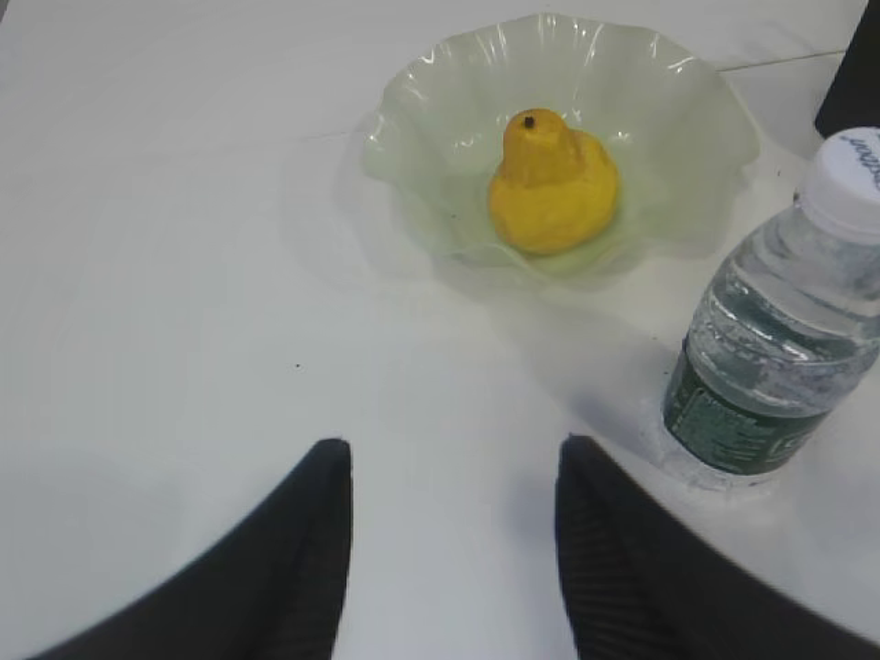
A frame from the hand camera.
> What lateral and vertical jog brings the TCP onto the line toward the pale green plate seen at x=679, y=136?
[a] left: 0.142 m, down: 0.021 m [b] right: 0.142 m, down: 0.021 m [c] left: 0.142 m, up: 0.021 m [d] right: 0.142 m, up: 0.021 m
d
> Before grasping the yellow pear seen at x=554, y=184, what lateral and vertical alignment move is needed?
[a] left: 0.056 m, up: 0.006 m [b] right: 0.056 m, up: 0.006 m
b
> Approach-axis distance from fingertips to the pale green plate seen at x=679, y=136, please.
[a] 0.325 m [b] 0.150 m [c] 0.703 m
a
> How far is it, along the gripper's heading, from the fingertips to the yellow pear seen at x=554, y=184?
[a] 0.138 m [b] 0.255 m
b
